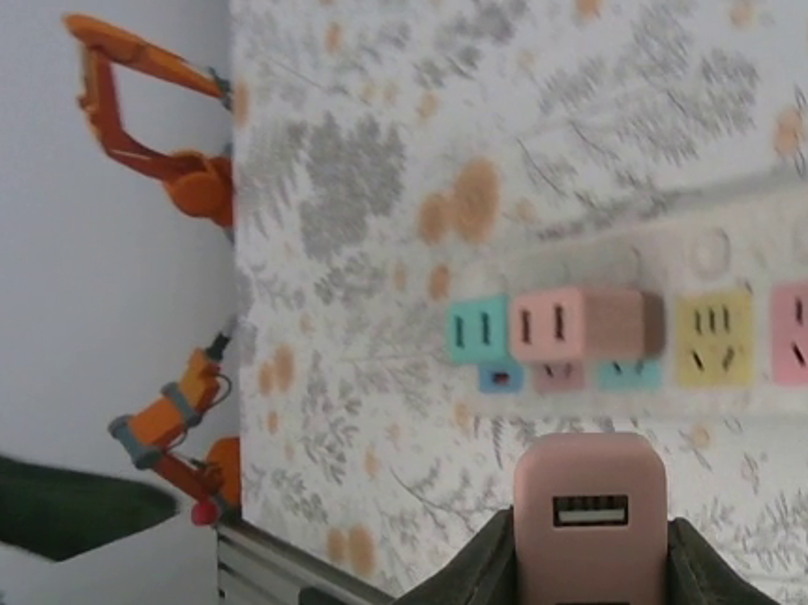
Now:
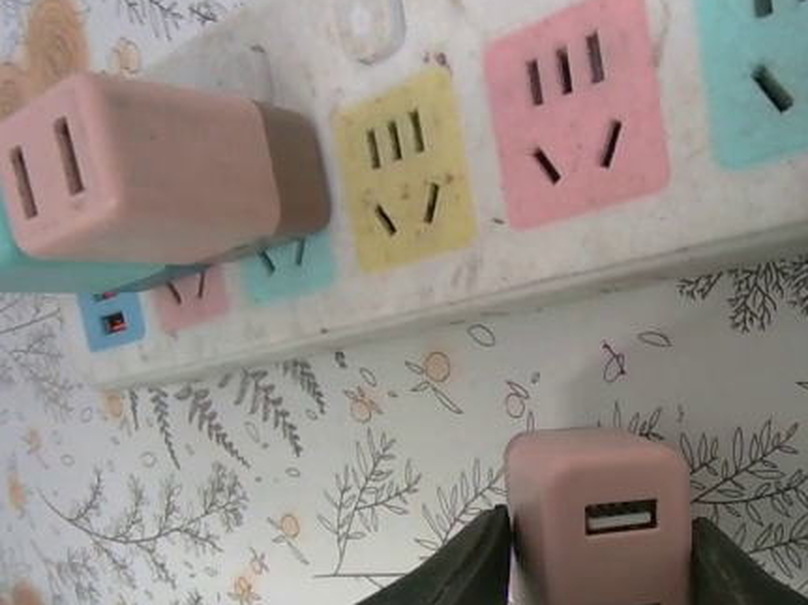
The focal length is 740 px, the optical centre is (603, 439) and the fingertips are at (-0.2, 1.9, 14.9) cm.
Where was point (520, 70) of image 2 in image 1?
[792, 303]
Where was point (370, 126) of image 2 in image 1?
[698, 309]
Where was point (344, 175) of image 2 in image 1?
[676, 330]
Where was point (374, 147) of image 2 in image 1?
[698, 321]
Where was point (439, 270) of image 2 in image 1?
[725, 395]
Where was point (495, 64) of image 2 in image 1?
[778, 297]
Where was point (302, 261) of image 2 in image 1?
[641, 372]
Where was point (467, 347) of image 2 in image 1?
[722, 430]
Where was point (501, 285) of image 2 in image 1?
[761, 412]
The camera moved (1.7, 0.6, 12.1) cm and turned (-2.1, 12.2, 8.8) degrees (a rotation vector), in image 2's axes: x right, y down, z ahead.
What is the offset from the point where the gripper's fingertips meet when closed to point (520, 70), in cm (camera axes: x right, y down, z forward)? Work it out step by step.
Match in image 1: (792, 303)
Lens distortion: small
With the camera's turn undone = (792, 303) rotated by (2.1, -12.2, -8.8) degrees = (608, 264)
Disparity in y = 264 - 70 = 194 px
Pixels from centre = 264 - 439 = -175 px
Depth = (focal length * move down - pixels from centre * move ahead) / disparity = (740 * 0.6 - (-175) * 12.1) / 194 = (444 - (-2117.5)) / 194 = 2561.5 / 194 = 13.2 cm
Right of the camera = (x - centre x) * depth / focal length = (520 - 603) * 13.2 / 740 = -1.5 cm
Down from the camera = (y - centre y) * depth / focal length = (70 - 439) * 13.2 / 740 = -6.6 cm
Offset = (right, down, depth) - fingertips = (-1.5, -6.6, 13.2) - (-0.2, 1.9, 14.9) = (-1.3, -8.5, -1.7) cm
Would closing now pinch that exact spot? no
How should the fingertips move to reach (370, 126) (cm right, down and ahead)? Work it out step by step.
Match in image 1: (698, 309)
Lens distortion: small
With the camera's turn undone = (698, 309) rotated by (2.1, -12.2, -8.8) degrees = (517, 280)
Disparity in y = 280 - 126 = 154 px
Pixels from centre = 280 - 439 = -159 px
Depth = (focal length * move down - pixels from centre * move ahead) / disparity = (740 * 0.6 - (-159) * 12.1) / 154 = (444 - (-1923.9)) / 154 = 2367.9 / 154 = 15.4 cm
Right of the camera = (x - centre x) * depth / focal length = (370 - 603) * 15.4 / 740 = -4.8 cm
Down from the camera = (y - centre y) * depth / focal length = (126 - 439) * 15.4 / 740 = -6.5 cm
Offset = (right, down, depth) - fingertips = (-4.8, -6.5, 15.4) - (-0.2, 1.9, 14.9) = (-4.6, -8.4, 0.5) cm
Would closing now pinch that exact spot? no
